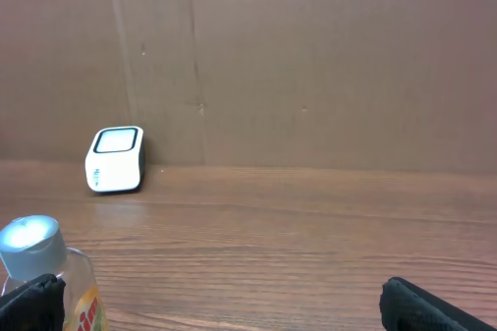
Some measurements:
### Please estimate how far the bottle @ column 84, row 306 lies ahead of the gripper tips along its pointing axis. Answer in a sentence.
The bottle @ column 84, row 306 lies ahead of the gripper tips, along the gripper axis, by 7 centimeters.

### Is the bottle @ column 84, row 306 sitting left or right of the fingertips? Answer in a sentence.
The side of the gripper that the bottle @ column 84, row 306 is on is the left.

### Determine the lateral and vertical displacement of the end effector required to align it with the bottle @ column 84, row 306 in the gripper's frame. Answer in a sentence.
The alignment correction needed for the bottle @ column 84, row 306 in gripper coordinates is 9 centimeters to the left and 8 centimeters down.

